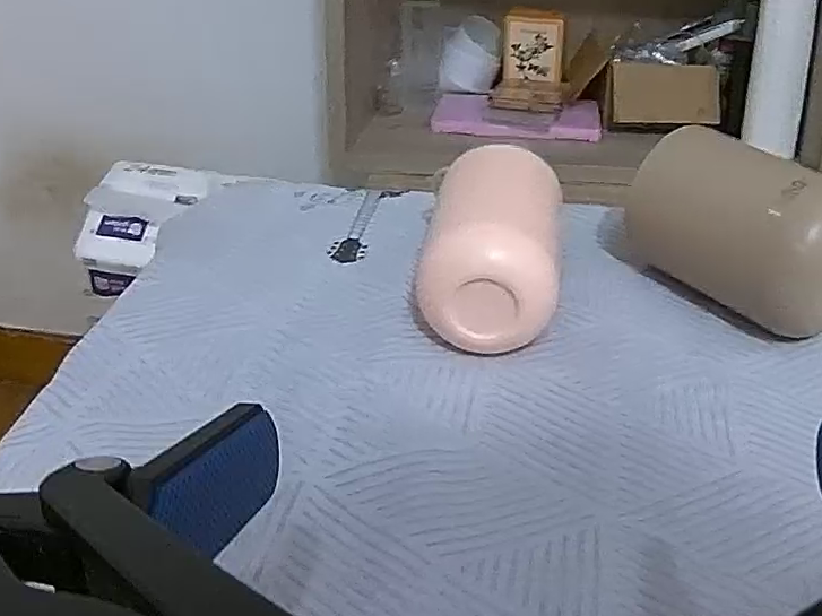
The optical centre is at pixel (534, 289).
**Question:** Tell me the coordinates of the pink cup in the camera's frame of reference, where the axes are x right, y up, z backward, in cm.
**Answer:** -2.0, -2.5, -33.7

